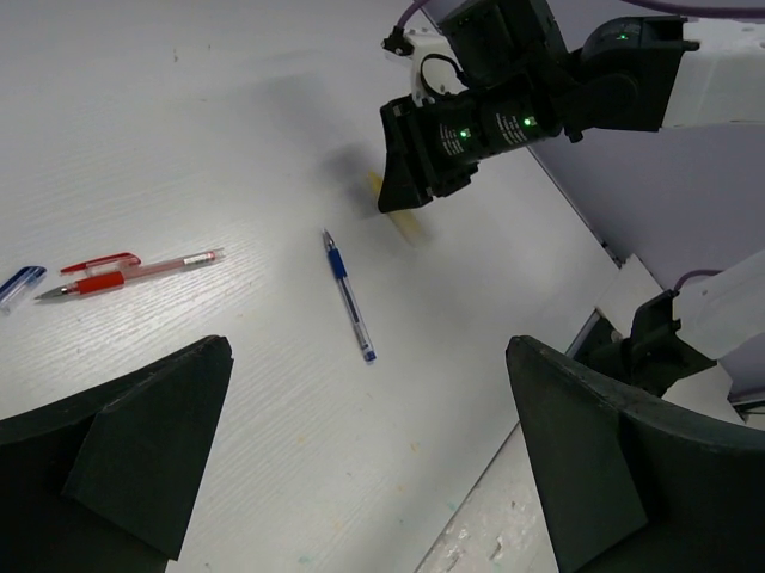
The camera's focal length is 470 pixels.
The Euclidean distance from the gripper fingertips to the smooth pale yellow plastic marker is 0.396 meters.
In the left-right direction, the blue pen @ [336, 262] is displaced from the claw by 0.041 meters to the left.
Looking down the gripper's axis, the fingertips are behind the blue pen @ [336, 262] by 0.225 meters.
